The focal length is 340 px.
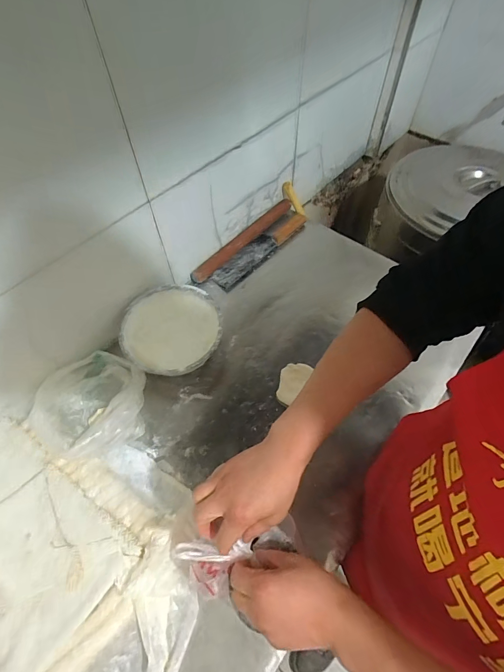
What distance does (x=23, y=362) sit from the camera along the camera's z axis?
23.86 inches

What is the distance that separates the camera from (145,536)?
0.52m

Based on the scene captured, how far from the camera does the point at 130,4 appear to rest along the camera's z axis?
0.24 metres

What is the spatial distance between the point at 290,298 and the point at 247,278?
0.12 metres

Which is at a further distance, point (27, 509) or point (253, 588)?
point (27, 509)

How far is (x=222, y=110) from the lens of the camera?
1.848 ft

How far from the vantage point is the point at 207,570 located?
408 mm

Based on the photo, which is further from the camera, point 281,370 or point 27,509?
point 281,370

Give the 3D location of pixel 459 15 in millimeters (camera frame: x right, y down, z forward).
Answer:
(662, -1023, 1078)

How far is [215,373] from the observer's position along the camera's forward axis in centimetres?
70.6

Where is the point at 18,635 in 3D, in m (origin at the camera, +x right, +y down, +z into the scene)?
(-0.313, 0.400, 0.451)

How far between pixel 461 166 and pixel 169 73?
908mm

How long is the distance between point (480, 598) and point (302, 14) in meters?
0.92

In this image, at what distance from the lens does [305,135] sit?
84.1cm

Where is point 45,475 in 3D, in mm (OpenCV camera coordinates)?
(-341, 232, 560)

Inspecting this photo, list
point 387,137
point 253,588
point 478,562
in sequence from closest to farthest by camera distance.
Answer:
point 478,562 < point 253,588 < point 387,137

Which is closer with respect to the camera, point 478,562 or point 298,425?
point 478,562

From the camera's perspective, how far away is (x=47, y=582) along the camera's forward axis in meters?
0.49

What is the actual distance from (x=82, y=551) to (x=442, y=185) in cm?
119.9

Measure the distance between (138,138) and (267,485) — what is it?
0.52m

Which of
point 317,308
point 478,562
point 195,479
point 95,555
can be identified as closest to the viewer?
point 478,562

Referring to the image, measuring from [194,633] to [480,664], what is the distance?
355 millimetres

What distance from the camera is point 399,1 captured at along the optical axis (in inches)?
33.22
